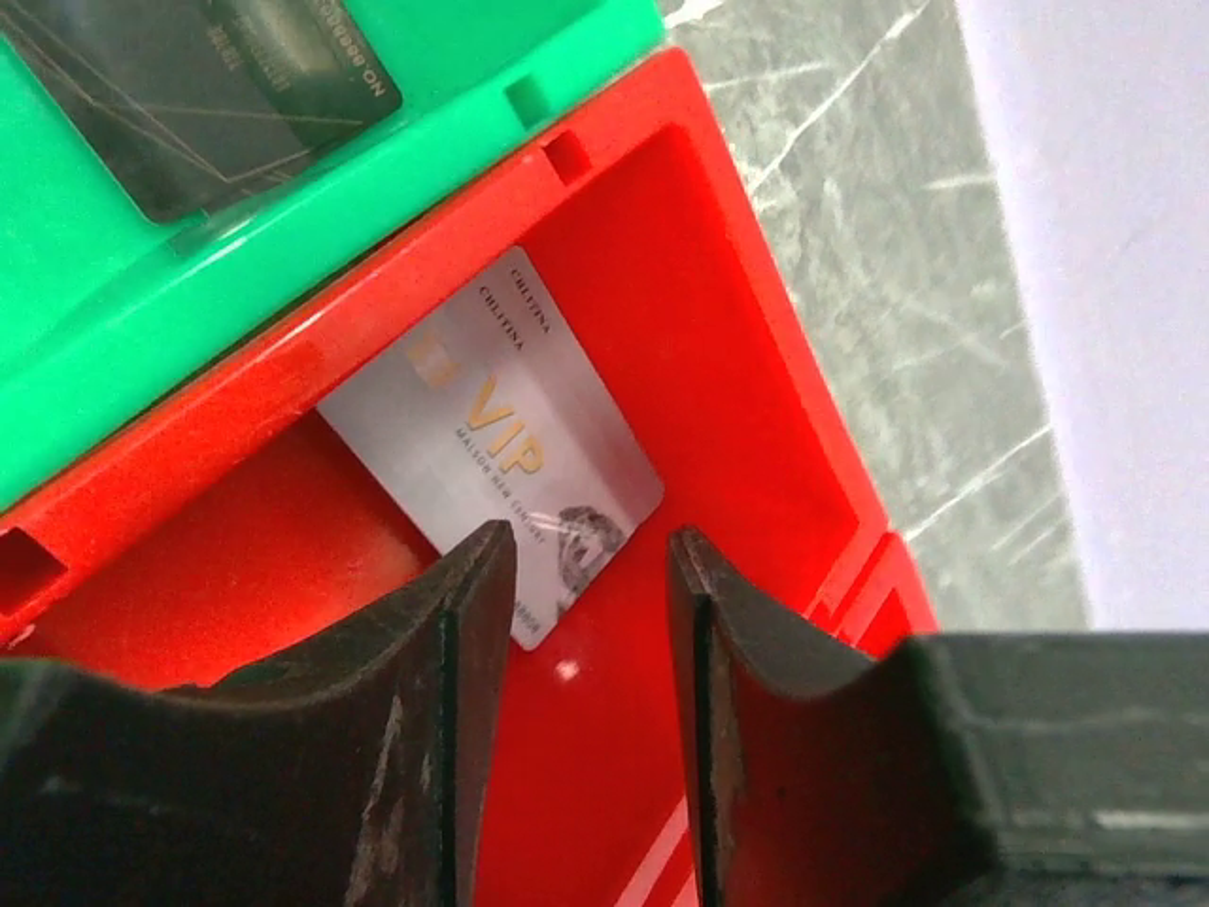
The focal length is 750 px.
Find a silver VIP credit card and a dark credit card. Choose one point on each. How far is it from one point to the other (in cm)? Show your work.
Silver VIP credit card: at (495, 450), depth ≈ 18.7 cm
Dark credit card: at (227, 76), depth ≈ 15.3 cm
Gap across the image ≈ 9.3 cm
Depth gap = 18.7 − 15.3 = 3.4 cm
Total distance = √(gap across the image² + depth gap²) = √(9.3² + 3.4²) = 9.9 cm
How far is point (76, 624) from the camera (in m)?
0.14
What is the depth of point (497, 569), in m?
0.13
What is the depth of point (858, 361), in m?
0.30
